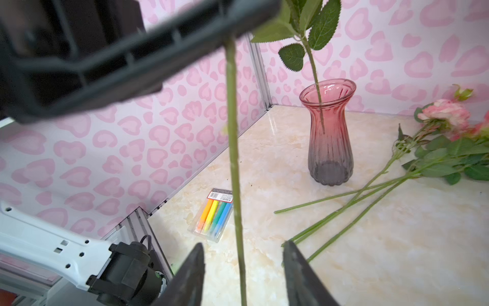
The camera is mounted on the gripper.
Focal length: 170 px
[INFO] forward distance from the fingertips along the approach axis to the stem @ (331, 240) (centimetres): 16.5
[INFO] the red vase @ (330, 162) sideways correction (centimetres; count right as positive): 20.1
[INFO] left/right shift for the stem @ (331, 240) (centimetres; positive means right): 17.7
